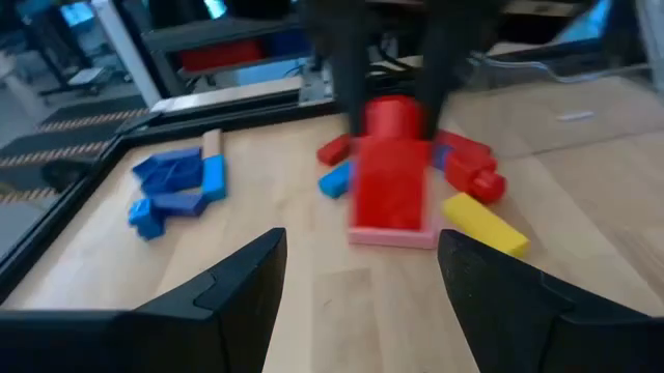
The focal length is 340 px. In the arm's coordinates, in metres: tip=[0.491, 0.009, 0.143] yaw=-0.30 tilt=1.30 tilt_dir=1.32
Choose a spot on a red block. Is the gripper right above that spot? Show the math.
Red block: pixel (393, 176)
Spot straight below the gripper: below the picture
Error right in the picture ≈ 0.014 m
Error up in the picture ≈ 0.035 m
Picture right, in the arm's axes = (cos(yaw), sin(yaw)) = (cos(-0.30), sin(-0.30)) = (0.955, -0.296)
Picture up, in the arm's axes = (-sin(yaw), cos(yaw)) = (0.296, 0.955)
Move = error right × picture right + error up × picture up = 0.014 × (0.955, -0.296) + 0.035 × (0.296, 0.955) = (0.024, 0.029) m
Goal = tip + move = (0.491, 0.009) + (0.024, 0.029) = (0.515, 0.038) m
Length of the move = √(0.024² + 0.029²) = 0.038 m
Lined up (within 0.02 m)? 0.038 ≥ 0.02, so no
